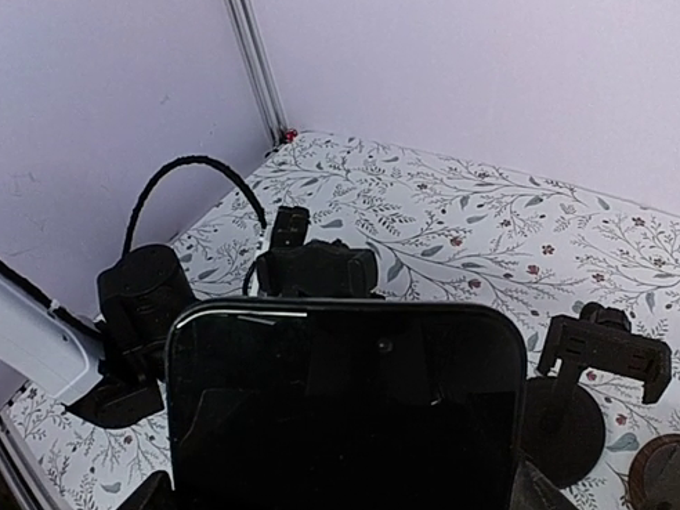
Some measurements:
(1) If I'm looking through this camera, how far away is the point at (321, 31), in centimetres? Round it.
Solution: Approximately 69cm.
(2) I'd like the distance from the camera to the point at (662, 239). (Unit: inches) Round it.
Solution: Looks like 20in.
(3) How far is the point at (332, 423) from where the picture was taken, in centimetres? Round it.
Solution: I'd estimate 8cm.
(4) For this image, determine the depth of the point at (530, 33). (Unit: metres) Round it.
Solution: About 0.51m.
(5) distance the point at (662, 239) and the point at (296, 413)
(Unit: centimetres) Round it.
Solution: 60cm
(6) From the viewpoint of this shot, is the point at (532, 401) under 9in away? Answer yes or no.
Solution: no
